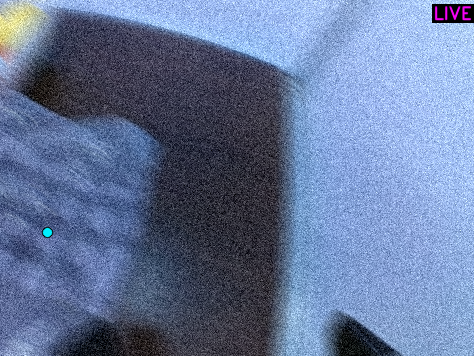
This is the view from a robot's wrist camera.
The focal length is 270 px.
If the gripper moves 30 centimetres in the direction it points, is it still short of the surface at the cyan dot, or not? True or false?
False

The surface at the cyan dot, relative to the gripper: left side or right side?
Left

